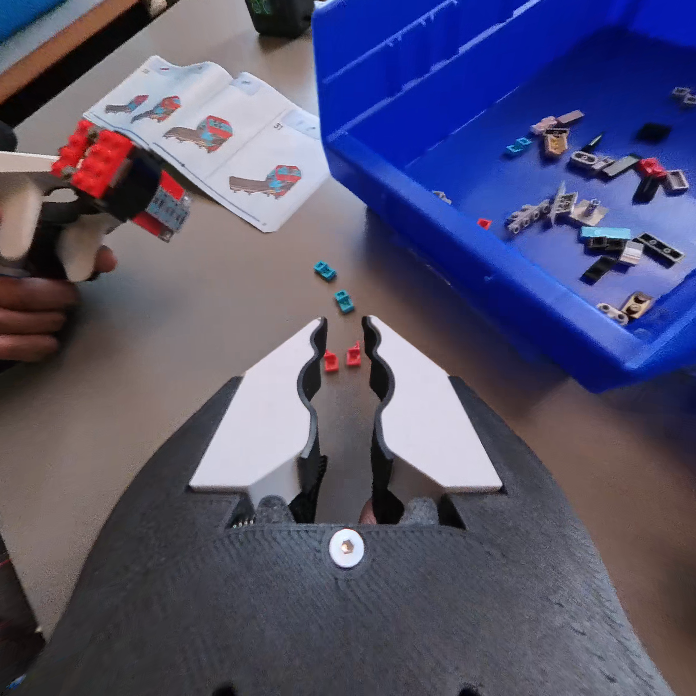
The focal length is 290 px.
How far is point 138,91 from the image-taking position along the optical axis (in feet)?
1.227

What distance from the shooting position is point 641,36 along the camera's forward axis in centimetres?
23.3

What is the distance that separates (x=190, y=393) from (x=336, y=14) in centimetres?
22.4

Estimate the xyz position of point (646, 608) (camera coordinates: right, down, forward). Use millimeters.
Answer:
(120, 104, 117)

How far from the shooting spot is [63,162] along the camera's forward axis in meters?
0.143

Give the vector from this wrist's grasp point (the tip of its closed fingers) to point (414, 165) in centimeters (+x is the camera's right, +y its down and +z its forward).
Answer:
(5.3, -12.8, 7.6)

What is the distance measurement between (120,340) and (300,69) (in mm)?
340

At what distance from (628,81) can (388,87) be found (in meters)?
0.193

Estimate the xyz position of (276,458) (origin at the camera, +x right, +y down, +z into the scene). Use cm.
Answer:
(-1.7, 2.6, 6.9)

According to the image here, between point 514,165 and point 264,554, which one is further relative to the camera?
point 514,165

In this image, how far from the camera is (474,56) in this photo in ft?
0.645

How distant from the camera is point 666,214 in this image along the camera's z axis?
174 mm

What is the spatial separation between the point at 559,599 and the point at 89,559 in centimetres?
7.9

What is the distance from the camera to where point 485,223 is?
19.3 cm

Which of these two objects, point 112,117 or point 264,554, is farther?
point 112,117

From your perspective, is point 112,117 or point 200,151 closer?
point 200,151

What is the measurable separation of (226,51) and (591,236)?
18.72 inches

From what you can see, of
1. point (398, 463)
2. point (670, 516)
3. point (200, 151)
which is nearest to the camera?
point (398, 463)

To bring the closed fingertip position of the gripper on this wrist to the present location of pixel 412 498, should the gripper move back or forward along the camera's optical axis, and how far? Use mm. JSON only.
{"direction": "back", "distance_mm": 83}

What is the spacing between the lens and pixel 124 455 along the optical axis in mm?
188

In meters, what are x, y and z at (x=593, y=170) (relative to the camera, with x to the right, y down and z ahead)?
(0.160, -0.115, 0.190)

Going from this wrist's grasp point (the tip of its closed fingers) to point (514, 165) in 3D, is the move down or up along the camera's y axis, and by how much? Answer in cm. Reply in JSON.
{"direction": "up", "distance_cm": 11.6}

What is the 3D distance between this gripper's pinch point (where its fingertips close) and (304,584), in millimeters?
119

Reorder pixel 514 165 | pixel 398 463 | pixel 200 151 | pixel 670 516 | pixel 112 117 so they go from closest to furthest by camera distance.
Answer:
pixel 398 463
pixel 670 516
pixel 514 165
pixel 200 151
pixel 112 117

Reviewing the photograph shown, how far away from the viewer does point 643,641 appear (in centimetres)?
11.4

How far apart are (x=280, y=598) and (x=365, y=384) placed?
5.23 inches

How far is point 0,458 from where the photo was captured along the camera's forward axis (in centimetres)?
20.6
